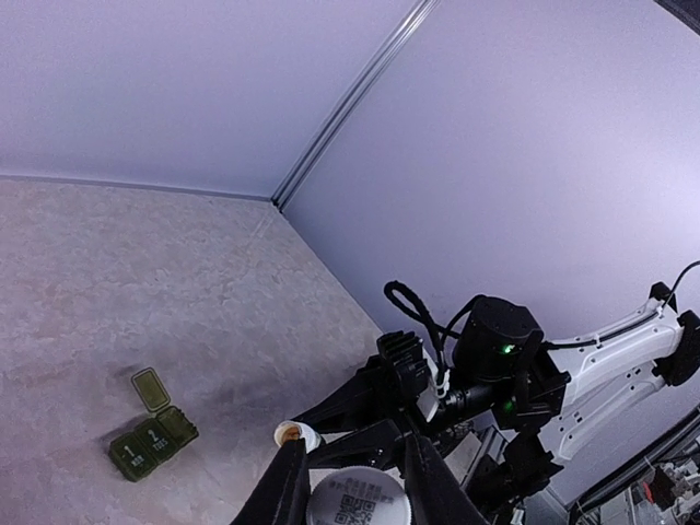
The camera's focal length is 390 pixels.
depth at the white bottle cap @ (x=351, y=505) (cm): 7.9
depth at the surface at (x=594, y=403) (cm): 43.2
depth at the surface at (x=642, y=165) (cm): 55.7
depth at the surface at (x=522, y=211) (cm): 69.2
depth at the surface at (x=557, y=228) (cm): 65.8
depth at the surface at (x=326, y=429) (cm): 29.6
